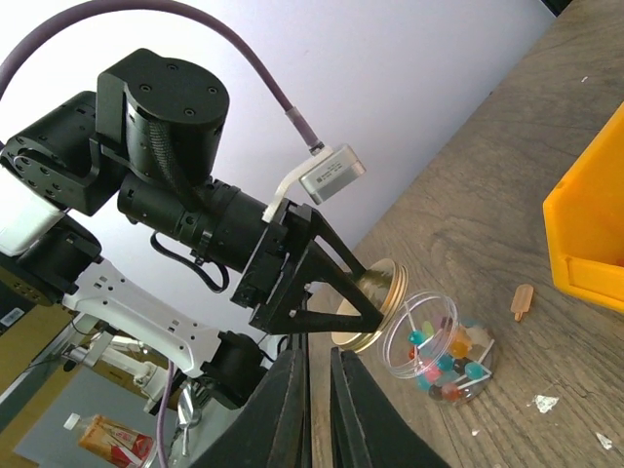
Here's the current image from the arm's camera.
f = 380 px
closer to camera: the surface at (253, 264) or the surface at (47, 364)?
Answer: the surface at (253, 264)
Judging from the image, how far is the surface at (599, 374) from the surface at (474, 190)?
Answer: 30.8 cm
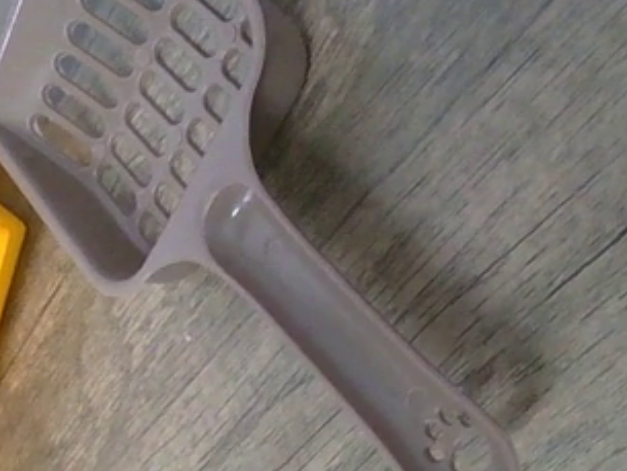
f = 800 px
closer to camera: the surface at (475, 307) or the surface at (301, 128)?
Answer: the surface at (475, 307)
Judging from the image, how far is the surface at (475, 307) from the surface at (301, 128)?
Answer: 6.3 cm
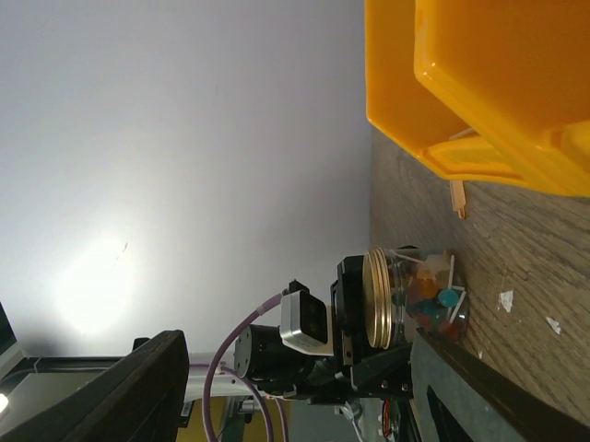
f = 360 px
closer to camera: the surface at (318, 285) or the surface at (448, 172)?
Answer: the surface at (448, 172)
Judging from the image, how far is the surface at (273, 56) from the surface at (318, 285)?
Answer: 50.9 cm
